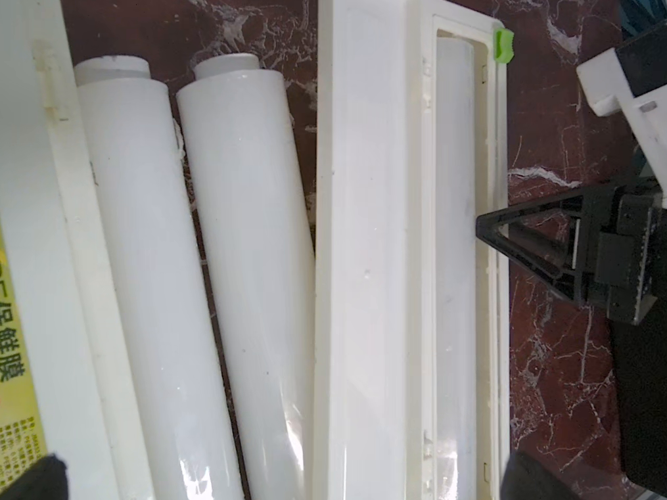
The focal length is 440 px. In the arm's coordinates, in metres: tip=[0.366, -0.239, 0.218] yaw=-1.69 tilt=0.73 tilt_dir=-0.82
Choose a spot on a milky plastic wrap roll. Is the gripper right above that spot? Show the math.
Milky plastic wrap roll: at (233, 106)
Where the gripper would land: (137, 348)
Gap right in the image ≈ 0.047 m
Gap up in the image ≈ 0.119 m
Image right, in the arm's axes = (cos(yaw), sin(yaw)) = (cos(-1.69), sin(-1.69)) = (-0.119, -0.993)
Image up, in the arm's axes = (-sin(yaw), cos(yaw)) = (0.993, -0.119)
Move = gap right × image right + gap up × image up = 0.047 × (-0.119, -0.993) + 0.119 × (0.993, -0.119) = (0.113, -0.061) m
Goal = tip + move = (0.366, -0.239) + (0.113, -0.061) = (0.479, -0.300) m
Distance to move = √(0.113² + (-0.061)²) = 0.128 m
Lined up (within 0.02 m)? 0.128 ≥ 0.02, so no
